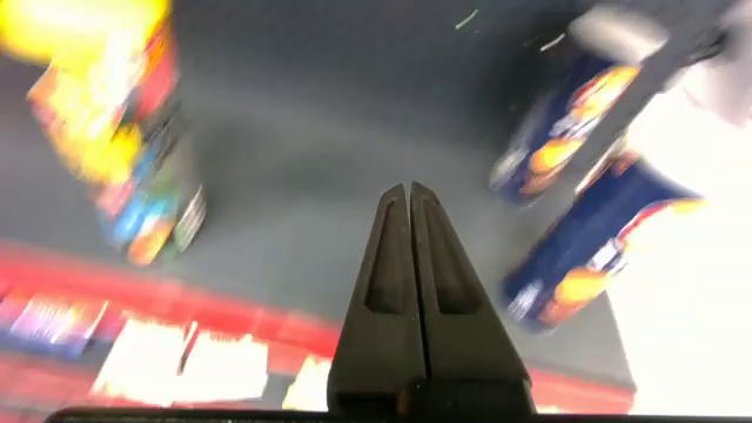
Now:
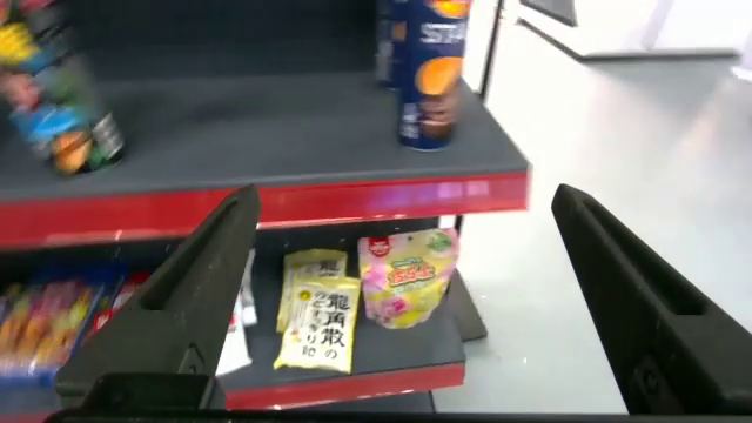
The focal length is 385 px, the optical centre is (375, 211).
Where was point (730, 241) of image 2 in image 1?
out of view
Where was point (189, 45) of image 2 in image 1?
[297, 70]
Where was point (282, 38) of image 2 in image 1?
[400, 93]
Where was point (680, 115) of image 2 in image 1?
out of view
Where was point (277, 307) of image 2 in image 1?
hidden
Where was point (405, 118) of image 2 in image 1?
[521, 293]
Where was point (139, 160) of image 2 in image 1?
[217, 243]
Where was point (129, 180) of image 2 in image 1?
[204, 280]
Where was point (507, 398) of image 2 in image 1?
out of view
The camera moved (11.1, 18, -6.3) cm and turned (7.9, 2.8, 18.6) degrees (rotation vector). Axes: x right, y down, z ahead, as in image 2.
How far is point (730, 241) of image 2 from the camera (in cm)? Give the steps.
Match in image 1: out of view, so can't triangulate
Estimated depth ≈ 185.5 cm
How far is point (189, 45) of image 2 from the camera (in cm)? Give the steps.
Match in image 1: (297, 70)
Lens distortion: small
With the camera's turn undone = (297, 70) rotated by (-7.9, -2.8, -18.6) degrees = (249, 159)
Disparity in y = 159 - 45 = 114 px
Pixels from centre = 159 - 211 = -52 px
Depth = (focal length × move down - pixels from centre × move ahead) / disparity = (385 × 18 - (-52) × (-6.3)) / 114 = (6930 - 327.6) / 114 = 6602.4 / 114 = 57.9 cm
